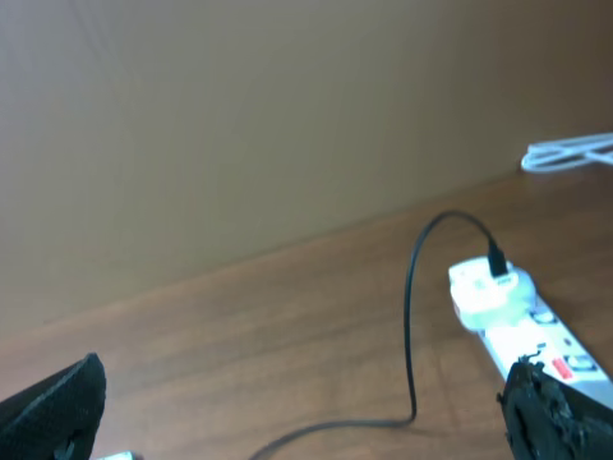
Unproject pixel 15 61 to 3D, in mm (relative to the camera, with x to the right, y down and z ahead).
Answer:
(-381, -220, 536)

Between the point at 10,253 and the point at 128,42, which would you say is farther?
the point at 10,253

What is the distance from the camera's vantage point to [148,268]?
0.697 metres

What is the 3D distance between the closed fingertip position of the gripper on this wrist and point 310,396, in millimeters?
338

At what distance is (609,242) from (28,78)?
2.437ft

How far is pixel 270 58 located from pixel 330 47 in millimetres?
81

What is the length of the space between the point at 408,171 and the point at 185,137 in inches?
13.29

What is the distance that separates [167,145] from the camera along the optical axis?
1.971 feet

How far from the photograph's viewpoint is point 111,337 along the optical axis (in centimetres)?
62.6

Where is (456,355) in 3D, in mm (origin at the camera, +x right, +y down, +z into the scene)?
(142, 119, 393)

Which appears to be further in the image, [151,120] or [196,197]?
[196,197]

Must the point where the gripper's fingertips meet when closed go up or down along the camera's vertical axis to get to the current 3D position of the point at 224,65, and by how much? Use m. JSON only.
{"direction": "up", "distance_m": 0.255}

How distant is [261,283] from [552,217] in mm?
402

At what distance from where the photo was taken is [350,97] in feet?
1.918

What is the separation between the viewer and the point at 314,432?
0.372 m

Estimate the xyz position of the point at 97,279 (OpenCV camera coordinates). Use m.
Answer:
(-0.355, 0.084, 0.701)

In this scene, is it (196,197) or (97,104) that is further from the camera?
(196,197)

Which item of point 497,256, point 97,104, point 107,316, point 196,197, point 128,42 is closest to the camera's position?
point 497,256

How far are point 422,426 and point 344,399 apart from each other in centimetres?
7.7

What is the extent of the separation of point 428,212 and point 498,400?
336 mm

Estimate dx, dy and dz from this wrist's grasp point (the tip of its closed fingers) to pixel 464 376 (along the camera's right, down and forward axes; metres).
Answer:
(0.142, 0.097, 0.276)

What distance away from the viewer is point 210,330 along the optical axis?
1.832 ft

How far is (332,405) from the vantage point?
1.280 feet

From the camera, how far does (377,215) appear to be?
67.3 centimetres

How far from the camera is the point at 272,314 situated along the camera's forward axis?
1.780ft

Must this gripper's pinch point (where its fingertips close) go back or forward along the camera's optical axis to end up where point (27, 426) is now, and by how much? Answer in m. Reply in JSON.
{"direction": "back", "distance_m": 0.026}

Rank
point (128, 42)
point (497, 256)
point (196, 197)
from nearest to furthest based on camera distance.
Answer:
point (497, 256), point (128, 42), point (196, 197)
